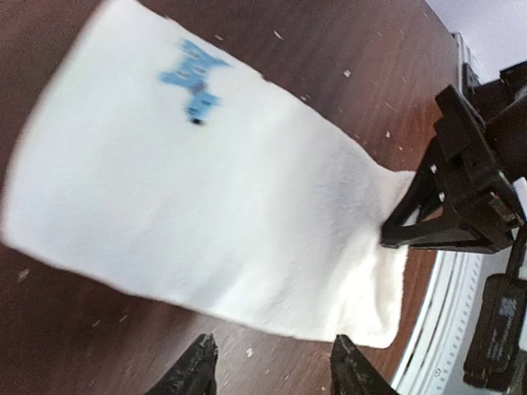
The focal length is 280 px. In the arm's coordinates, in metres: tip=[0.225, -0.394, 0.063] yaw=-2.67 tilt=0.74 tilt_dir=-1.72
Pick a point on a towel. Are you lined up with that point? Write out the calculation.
Towel: pixel (173, 178)
Going straight down, the gripper lands at: (225, 316)
Error right in the image ≈ -0.031 m
Error up in the image ≈ 0.073 m
Image right, in the arm's axes = (cos(yaw), sin(yaw)) = (cos(-2.67), sin(-2.67)) = (-0.891, -0.454)
Image up, in the arm's axes = (-sin(yaw), cos(yaw)) = (0.454, -0.891)
Move = error right × image right + error up × image up = -0.031 × (-0.891, -0.454) + 0.073 × (0.454, -0.891) = (0.061, -0.051) m
New position = tip + move = (0.225, -0.394) + (0.061, -0.051) = (0.286, -0.445) m
Length of the move = √(0.061² + (-0.051)²) = 0.080 m
Lined up (within 0.02 m)? 0.080 ≥ 0.02, so no
